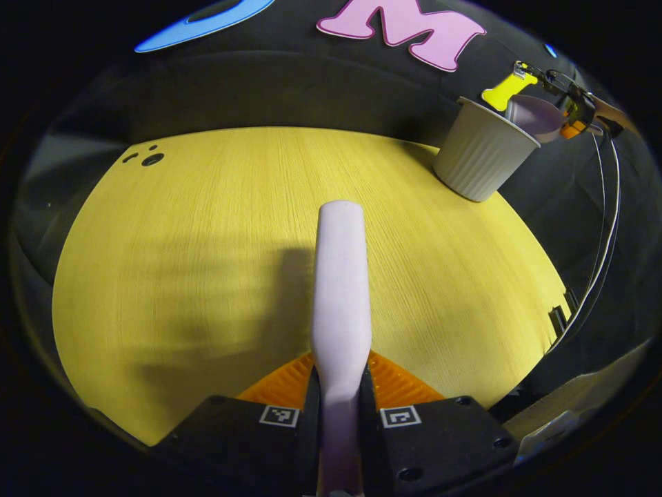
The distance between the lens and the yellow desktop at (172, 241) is 200 mm.
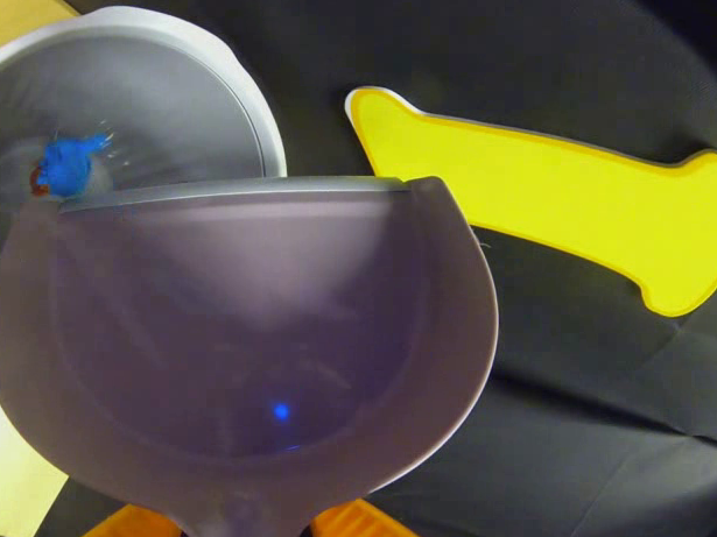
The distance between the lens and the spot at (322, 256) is 177 mm.
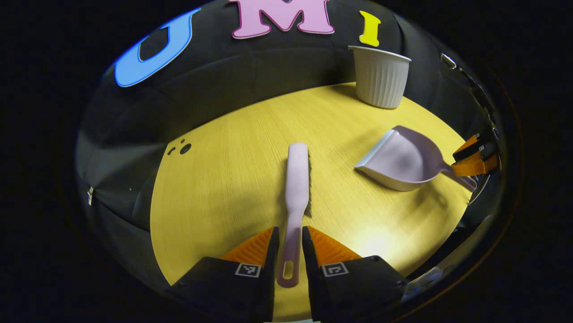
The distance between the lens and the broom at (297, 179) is 180 mm.
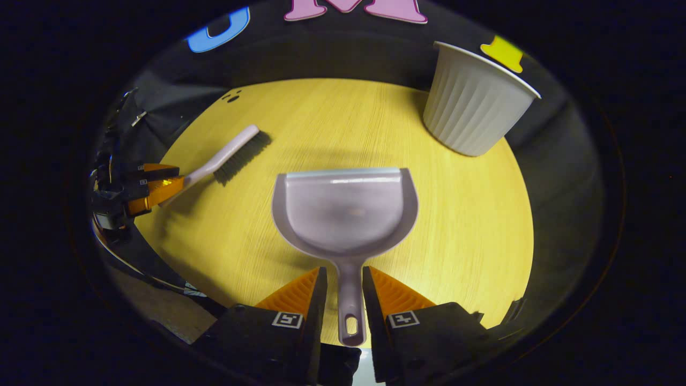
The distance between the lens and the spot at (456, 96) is 177 mm.
